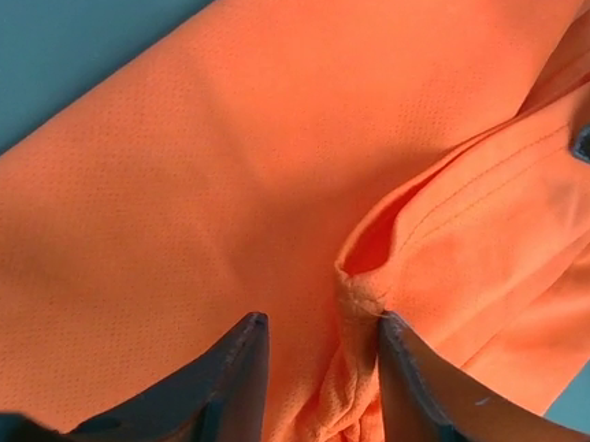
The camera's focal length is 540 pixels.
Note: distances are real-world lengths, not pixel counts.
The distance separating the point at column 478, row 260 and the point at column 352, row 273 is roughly 0.050 metres.
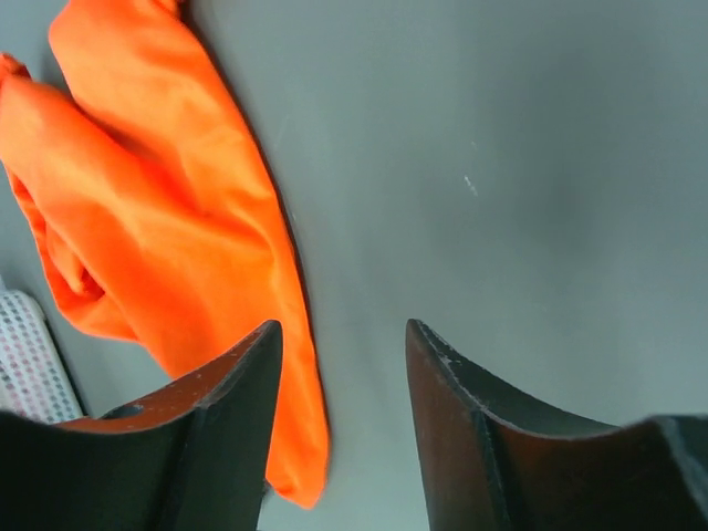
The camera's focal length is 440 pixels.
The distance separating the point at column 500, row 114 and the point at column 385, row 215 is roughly 0.071 metres.
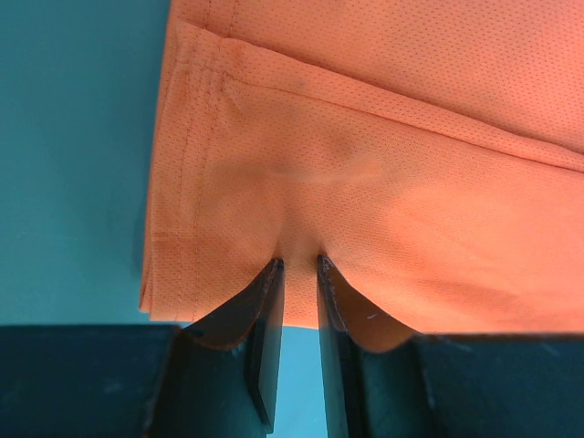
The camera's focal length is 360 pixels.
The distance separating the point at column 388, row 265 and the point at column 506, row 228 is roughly 0.052 metres.
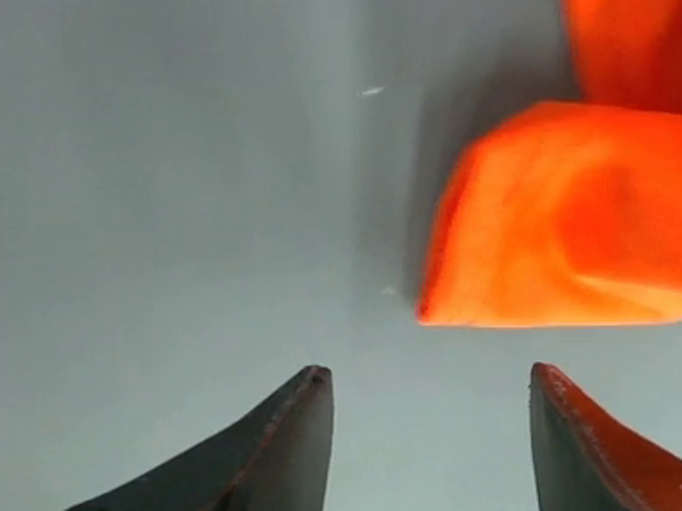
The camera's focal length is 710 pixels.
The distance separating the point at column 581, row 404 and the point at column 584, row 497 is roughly 0.026 metres.
